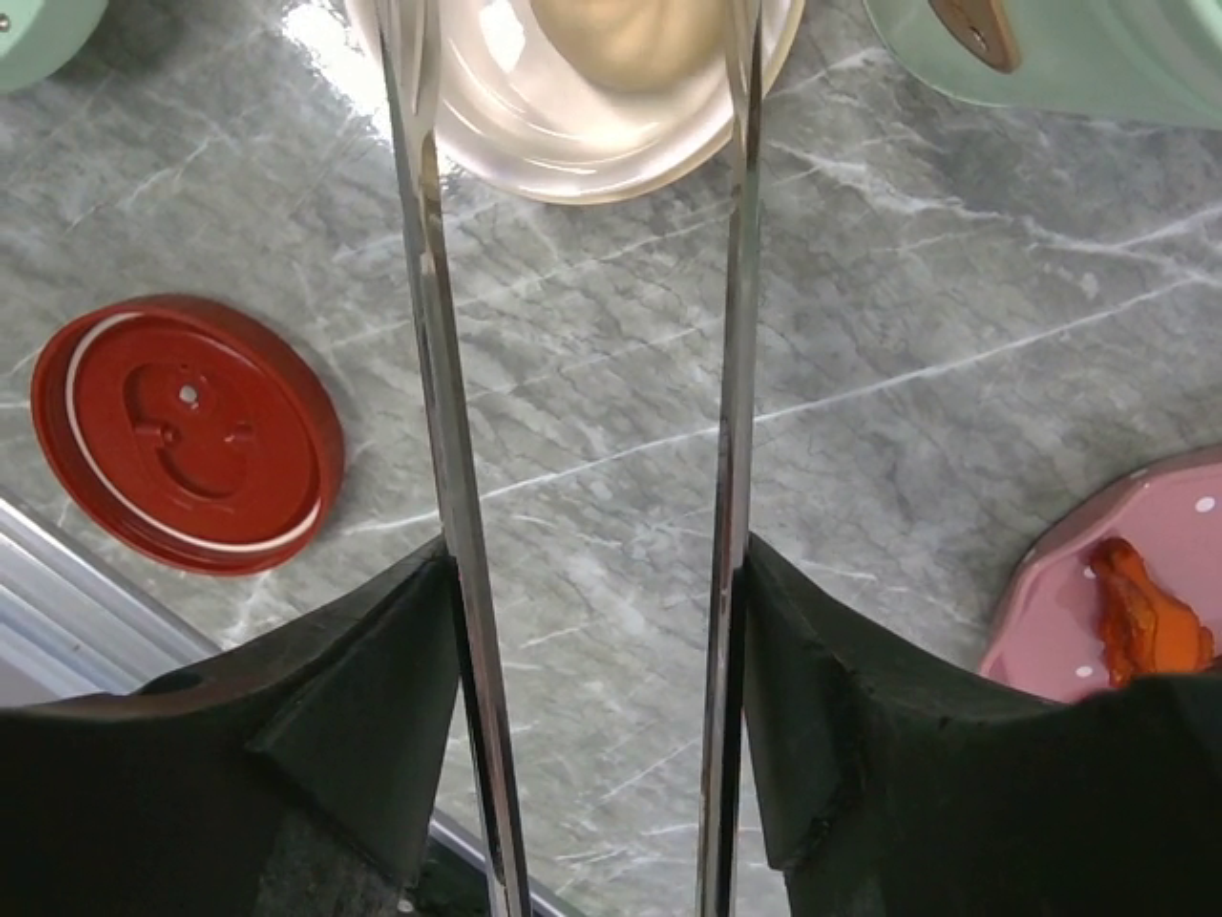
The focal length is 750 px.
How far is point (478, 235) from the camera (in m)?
0.259
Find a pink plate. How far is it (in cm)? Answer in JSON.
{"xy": [1165, 507], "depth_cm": 26.8}
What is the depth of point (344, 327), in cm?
27.9
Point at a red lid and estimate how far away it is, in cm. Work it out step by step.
Pixel: (188, 430)
Endpoints: (79, 320), (304, 545)
Size in the image = sqrt((304 - 79)^2 + (545 - 320)^2) = 318 px
True size ≈ 11.6 cm
Distance = focal length * true size / size in the image = 750 * 11.6 / 318 = 27.4 cm
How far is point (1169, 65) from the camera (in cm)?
10.5
